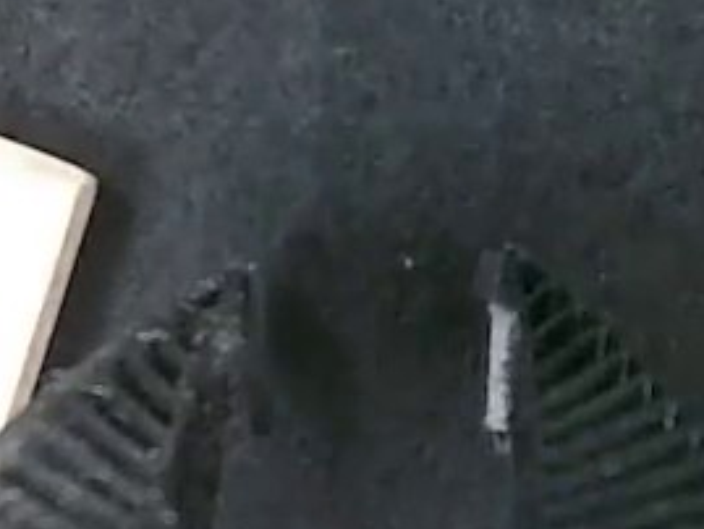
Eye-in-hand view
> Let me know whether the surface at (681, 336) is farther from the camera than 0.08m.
yes
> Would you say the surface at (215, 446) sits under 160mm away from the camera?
yes
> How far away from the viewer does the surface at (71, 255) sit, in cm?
12.5cm
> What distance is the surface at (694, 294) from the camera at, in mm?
125mm
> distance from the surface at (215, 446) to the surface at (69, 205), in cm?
3.0cm
